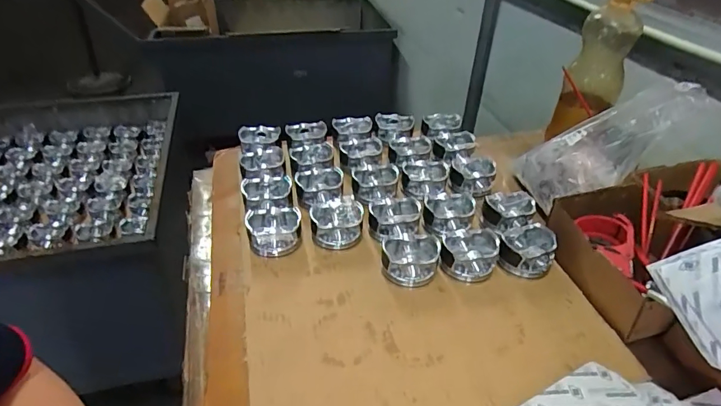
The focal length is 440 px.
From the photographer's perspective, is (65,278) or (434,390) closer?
(434,390)

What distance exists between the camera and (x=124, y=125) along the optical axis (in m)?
1.384

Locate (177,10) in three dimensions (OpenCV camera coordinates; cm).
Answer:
(-94.5, -99.2, 228.3)

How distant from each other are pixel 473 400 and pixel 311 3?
2068mm

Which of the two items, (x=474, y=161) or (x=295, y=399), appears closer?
(x=295, y=399)

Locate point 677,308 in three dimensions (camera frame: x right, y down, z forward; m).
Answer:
(0.318, 0.106, 0.443)

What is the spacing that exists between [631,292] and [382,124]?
0.558 m

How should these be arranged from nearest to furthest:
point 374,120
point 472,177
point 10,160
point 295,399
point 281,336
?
point 295,399 → point 281,336 → point 472,177 → point 374,120 → point 10,160

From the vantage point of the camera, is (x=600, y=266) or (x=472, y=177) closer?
(x=600, y=266)

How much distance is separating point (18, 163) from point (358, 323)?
3.944 ft

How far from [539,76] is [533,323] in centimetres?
103.2

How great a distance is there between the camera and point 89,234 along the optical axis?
1.043 metres

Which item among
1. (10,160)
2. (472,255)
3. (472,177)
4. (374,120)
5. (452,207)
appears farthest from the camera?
(10,160)

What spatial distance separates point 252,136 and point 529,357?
62.2 centimetres

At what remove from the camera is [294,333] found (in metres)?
0.569

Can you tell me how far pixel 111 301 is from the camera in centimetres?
91.6

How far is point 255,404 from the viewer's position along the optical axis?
1.597 feet

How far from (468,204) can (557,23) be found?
33.65 inches

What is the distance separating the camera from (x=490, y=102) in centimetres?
152.2

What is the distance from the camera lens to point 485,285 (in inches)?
25.17

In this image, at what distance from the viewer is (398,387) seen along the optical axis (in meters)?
0.507

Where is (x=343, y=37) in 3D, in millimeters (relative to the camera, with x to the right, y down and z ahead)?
(-78, -752, 2015)

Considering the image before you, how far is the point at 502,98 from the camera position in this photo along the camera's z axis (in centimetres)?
150.5
